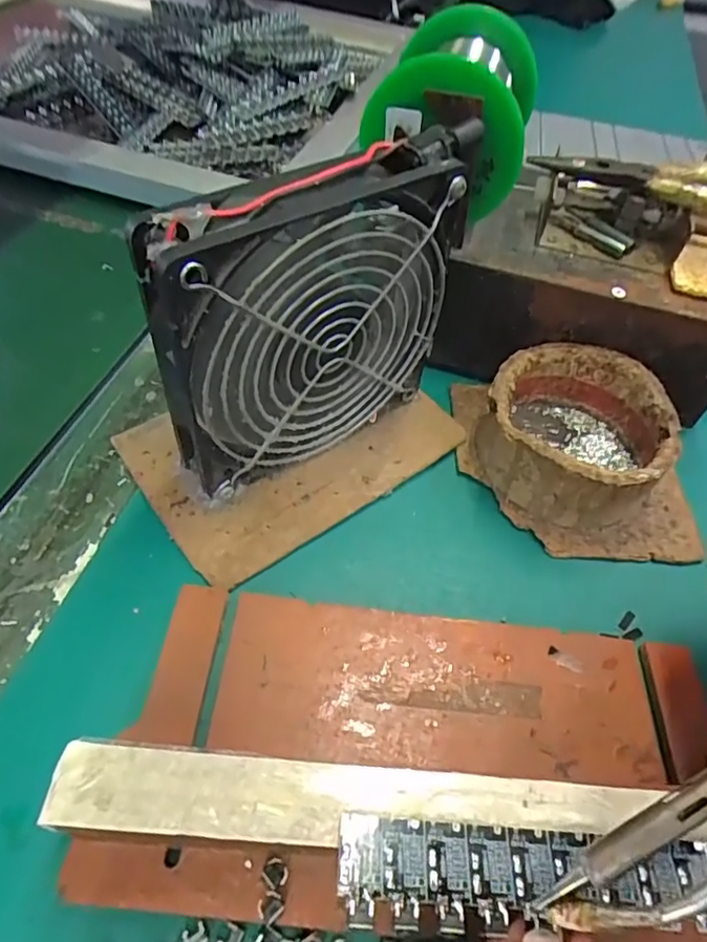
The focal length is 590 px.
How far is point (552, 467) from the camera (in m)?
0.255
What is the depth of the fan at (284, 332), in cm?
23.1
